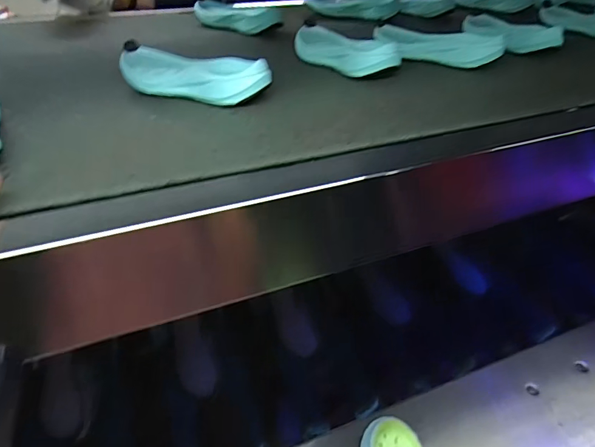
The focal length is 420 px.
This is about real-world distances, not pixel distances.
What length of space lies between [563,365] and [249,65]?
26.80 inches

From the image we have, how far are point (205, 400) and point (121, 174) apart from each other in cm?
45.6

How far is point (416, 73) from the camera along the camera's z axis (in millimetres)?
571

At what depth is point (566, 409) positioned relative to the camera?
0.631 meters

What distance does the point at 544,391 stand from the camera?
2.127 feet

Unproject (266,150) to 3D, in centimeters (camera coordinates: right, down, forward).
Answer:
(-2.9, -6.7, 38.4)

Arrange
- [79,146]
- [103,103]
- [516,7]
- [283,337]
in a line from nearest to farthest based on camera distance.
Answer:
[79,146] → [103,103] → [283,337] → [516,7]

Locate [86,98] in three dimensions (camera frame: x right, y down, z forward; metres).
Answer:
(-0.237, -0.140, 0.473)

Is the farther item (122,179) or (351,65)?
(351,65)

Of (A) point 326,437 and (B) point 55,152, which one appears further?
(A) point 326,437

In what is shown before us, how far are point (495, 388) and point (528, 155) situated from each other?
1.476 ft

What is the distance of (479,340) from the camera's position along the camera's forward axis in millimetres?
770

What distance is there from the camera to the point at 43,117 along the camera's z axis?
424 millimetres

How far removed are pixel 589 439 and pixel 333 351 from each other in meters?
0.395

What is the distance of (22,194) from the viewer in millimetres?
318

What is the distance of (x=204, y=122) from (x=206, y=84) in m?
0.060

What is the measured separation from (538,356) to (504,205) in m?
0.280

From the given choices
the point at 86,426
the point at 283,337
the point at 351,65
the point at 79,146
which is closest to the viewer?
the point at 79,146

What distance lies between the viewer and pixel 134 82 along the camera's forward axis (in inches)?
19.46

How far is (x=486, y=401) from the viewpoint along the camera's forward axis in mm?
637

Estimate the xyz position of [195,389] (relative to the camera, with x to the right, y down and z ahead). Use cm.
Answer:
(-16.3, 26.4, 66.9)

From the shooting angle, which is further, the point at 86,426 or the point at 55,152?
the point at 86,426

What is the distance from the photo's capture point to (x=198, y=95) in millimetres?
466
